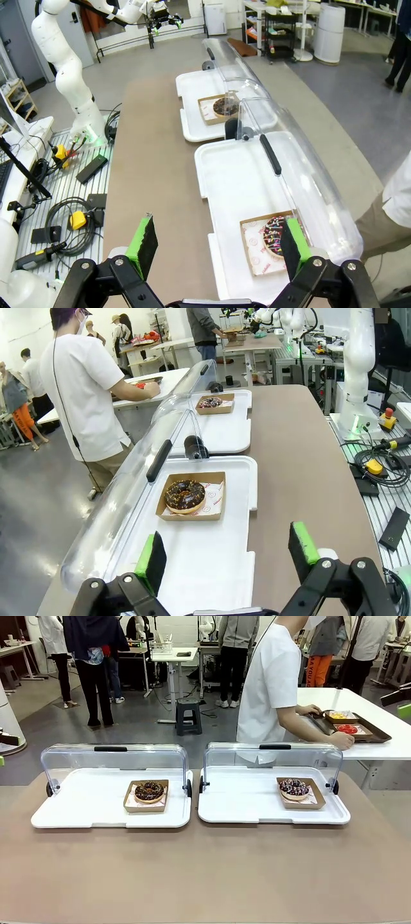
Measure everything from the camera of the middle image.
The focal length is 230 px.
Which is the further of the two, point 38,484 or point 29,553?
point 38,484

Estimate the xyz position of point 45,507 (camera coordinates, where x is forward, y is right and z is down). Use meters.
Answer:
(2.009, -1.663, 0.441)

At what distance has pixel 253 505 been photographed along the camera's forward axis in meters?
0.469

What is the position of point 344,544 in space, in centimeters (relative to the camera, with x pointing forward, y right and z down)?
(37.9, 27.2, 15.5)

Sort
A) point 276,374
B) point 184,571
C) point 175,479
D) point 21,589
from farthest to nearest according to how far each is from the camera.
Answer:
1. point 276,374
2. point 21,589
3. point 175,479
4. point 184,571

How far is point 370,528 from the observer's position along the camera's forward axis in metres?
0.387

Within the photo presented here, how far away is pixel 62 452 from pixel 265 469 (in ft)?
10.367

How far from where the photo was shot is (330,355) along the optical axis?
200.6 centimetres

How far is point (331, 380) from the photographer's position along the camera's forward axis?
209.9 centimetres

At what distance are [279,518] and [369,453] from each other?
0.583 m

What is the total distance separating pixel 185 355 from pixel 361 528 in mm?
3888

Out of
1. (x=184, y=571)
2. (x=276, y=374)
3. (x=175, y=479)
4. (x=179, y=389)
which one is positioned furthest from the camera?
(x=276, y=374)

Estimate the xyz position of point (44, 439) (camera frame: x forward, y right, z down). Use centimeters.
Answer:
(328.8, -272.8, -43.8)

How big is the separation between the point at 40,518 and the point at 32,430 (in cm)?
220.2

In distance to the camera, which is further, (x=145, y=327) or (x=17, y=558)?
(x=145, y=327)

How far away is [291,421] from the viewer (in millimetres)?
755

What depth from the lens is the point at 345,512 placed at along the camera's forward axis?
1.426ft

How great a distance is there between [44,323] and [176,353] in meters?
3.110

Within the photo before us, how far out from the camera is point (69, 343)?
721mm

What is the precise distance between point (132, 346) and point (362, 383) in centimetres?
384.3

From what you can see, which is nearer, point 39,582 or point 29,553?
point 39,582

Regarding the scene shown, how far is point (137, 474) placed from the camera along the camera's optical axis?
360 millimetres

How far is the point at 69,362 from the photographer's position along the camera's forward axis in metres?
0.751
